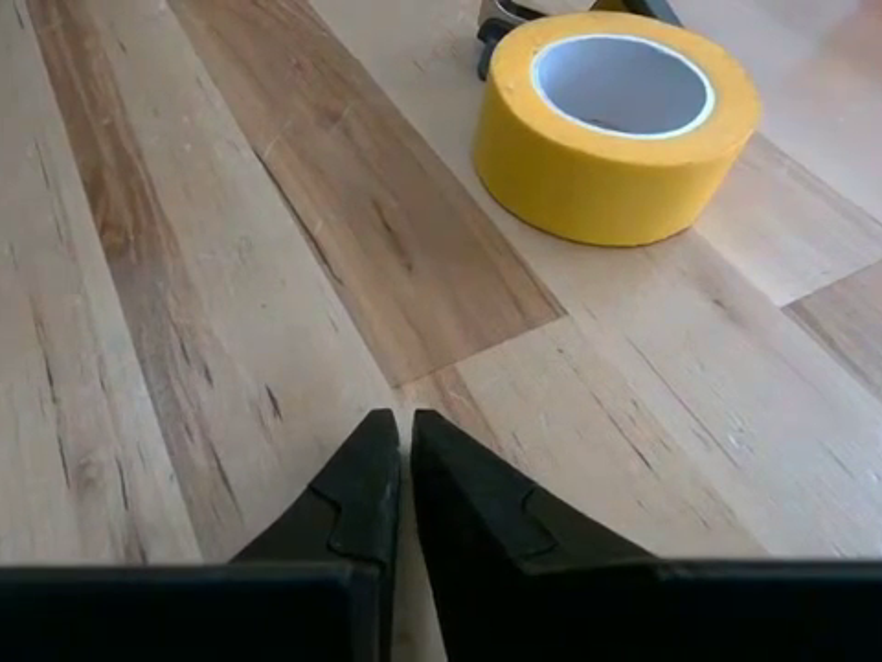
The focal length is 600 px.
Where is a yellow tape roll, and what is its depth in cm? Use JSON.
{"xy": [621, 111], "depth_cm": 15.6}
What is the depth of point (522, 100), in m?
0.13
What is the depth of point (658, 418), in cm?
11.7
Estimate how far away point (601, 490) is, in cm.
10.9
